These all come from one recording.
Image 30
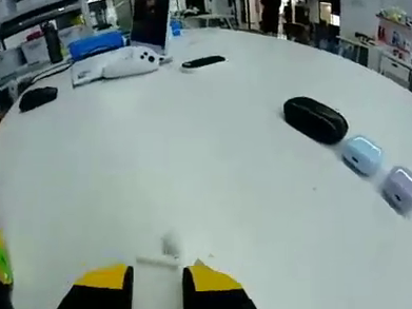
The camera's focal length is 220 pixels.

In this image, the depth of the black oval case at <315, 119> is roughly 0.241 metres.
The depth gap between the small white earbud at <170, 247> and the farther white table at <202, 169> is 0.065 metres.
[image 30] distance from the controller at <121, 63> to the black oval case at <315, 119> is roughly 0.409 metres
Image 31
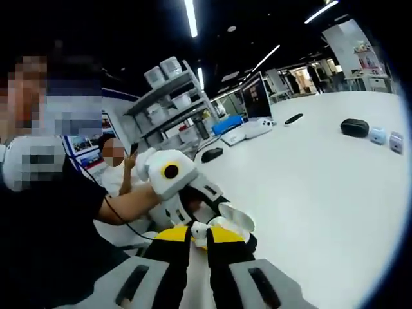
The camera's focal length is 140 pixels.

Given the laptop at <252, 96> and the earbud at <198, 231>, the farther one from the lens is the laptop.
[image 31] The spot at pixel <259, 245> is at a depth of 0.132 metres.
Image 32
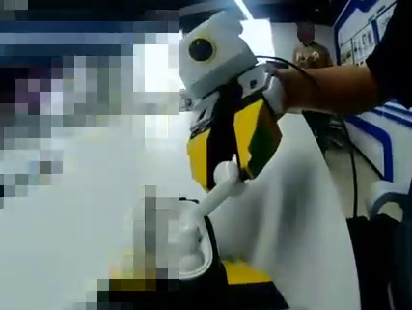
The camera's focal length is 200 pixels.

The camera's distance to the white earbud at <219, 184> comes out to 0.099 metres.
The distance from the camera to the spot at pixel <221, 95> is 0.180 metres.
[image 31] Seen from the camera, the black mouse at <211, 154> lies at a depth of 0.551 metres.
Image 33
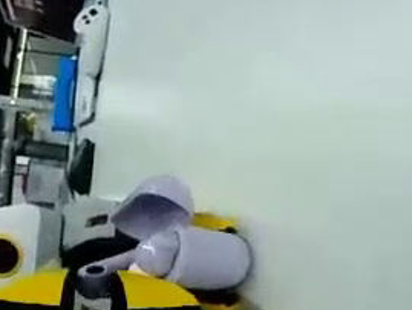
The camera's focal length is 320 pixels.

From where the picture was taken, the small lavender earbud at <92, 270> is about 0.114 metres away.
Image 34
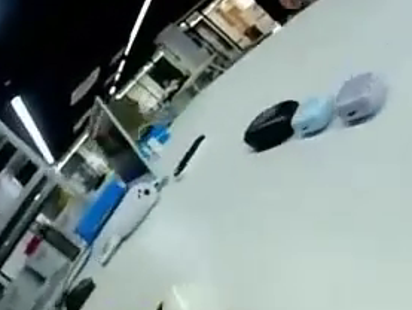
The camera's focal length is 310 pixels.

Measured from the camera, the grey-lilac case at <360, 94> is 0.245 metres away.
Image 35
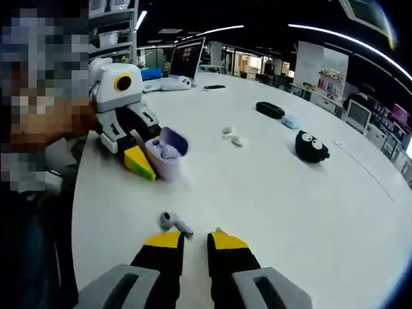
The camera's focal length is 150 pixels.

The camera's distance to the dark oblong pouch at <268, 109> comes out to 0.388 metres.
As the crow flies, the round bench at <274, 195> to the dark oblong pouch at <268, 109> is 0.302 metres.
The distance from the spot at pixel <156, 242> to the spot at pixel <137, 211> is 0.067 metres.
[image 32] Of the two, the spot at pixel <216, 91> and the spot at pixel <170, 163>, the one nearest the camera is the spot at pixel <216, 91>.
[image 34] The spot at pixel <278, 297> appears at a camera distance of 0.188 metres.
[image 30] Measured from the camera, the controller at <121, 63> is 0.444 metres away.
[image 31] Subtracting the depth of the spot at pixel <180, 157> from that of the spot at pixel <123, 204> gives 0.151 metres.
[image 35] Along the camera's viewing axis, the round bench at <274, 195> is 0.163 metres out.
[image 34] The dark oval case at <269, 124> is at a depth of 0.367 metres.
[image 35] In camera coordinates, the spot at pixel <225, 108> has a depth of 0.405 metres.
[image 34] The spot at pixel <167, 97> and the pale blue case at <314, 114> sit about 6.010 metres from each other.
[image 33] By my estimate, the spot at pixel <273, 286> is 0.112 metres from the camera.
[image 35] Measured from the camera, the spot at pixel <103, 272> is 0.074 metres away.
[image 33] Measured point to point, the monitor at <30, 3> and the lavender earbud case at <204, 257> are 0.735 metres apart.
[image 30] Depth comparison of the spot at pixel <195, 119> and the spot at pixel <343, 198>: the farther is the spot at pixel <195, 119>.
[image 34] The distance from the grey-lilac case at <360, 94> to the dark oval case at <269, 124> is 0.136 metres.
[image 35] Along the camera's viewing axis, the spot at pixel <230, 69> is 5.348 metres out.
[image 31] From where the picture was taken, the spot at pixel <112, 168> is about 1.023 metres away.
